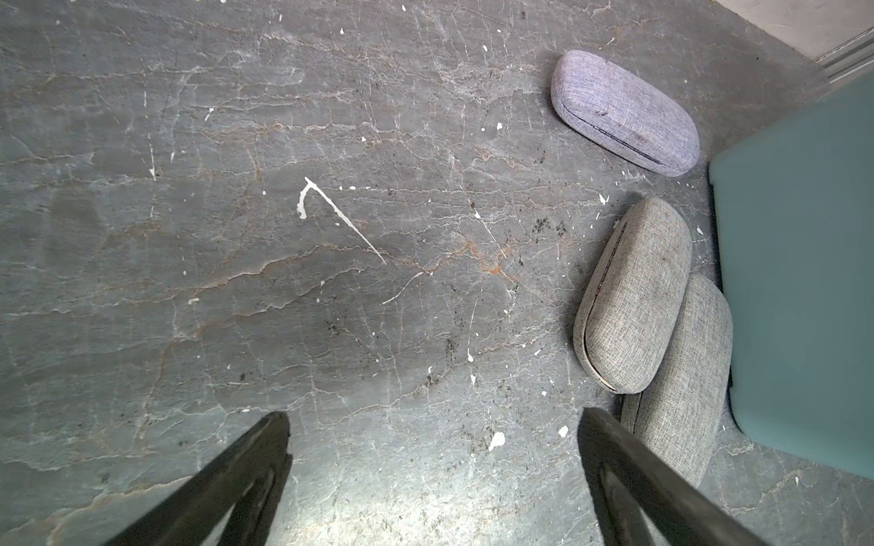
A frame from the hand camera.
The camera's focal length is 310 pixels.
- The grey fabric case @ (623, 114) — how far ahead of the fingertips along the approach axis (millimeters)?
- 213 millimeters forward.
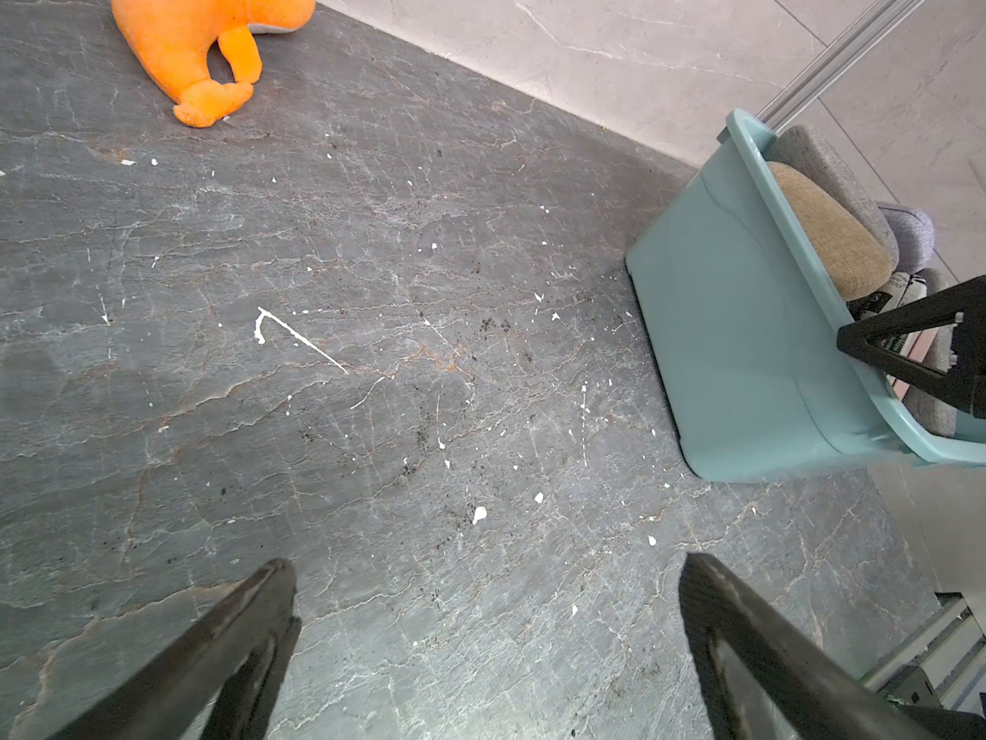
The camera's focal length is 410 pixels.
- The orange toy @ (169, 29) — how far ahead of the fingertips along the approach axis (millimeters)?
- 294 millimeters forward.
